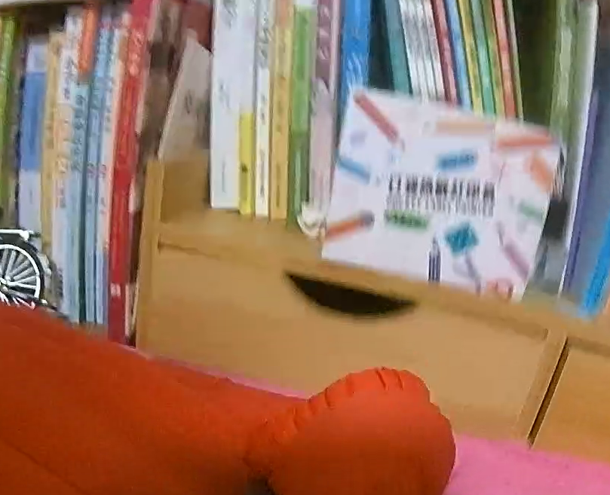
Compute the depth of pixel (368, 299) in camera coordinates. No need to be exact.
30 cm
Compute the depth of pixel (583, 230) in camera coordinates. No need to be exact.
30 cm
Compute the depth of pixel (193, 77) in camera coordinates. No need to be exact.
34 cm
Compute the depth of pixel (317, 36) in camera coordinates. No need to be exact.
34 cm
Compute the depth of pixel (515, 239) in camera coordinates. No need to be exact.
28 cm
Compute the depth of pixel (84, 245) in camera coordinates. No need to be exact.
37 cm
